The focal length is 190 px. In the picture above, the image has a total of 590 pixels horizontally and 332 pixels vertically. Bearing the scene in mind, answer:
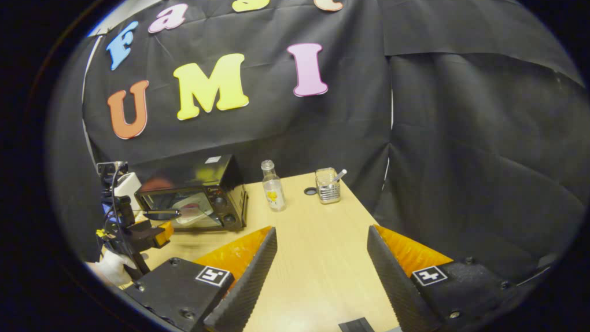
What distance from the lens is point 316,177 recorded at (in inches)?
25.69

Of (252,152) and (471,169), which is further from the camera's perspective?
(252,152)

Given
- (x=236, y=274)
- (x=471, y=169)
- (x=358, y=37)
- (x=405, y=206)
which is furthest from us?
(x=405, y=206)

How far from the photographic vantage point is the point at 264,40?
0.675 metres

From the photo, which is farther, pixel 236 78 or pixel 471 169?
pixel 236 78

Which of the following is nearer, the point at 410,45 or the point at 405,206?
the point at 410,45

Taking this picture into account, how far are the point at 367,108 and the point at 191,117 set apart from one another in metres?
0.867

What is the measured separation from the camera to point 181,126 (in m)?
0.731

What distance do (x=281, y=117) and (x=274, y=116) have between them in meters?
0.035

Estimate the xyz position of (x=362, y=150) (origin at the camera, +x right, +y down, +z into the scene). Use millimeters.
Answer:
(361, -95, 941)

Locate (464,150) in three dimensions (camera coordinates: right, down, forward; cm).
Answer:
(64.2, -5.9, 48.7)

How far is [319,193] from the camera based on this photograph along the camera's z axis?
24.59 inches

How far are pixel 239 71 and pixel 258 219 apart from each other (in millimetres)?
710

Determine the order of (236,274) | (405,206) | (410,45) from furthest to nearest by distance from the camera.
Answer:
(405,206), (410,45), (236,274)

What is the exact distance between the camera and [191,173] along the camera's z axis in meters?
0.532

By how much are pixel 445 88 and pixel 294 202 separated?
787 millimetres

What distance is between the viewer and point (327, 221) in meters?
0.540

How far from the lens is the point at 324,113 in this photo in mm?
840

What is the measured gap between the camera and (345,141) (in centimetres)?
90.7

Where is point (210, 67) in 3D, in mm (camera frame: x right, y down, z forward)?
(-410, -503, 684)

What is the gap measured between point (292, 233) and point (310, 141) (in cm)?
52.0

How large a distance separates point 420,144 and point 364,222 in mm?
534

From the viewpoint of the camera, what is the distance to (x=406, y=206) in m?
0.895
